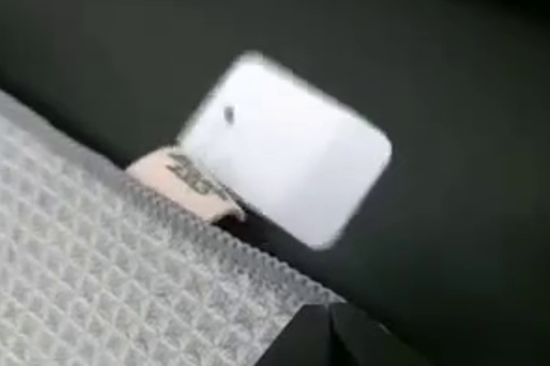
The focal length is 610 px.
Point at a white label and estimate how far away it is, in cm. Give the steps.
Location: (291, 150)
Opposite edges: (207, 94), (363, 201)
Size in the image = √((363 − 207)² + (201 − 94)²) = 189 px
Actual size ≈ 5.4 cm
Distance = focal length × actual size / size in the image = 610 × 5.4 / 189 = 17.4 cm
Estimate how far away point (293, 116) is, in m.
0.168
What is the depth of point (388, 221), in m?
0.159
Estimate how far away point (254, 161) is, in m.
0.168
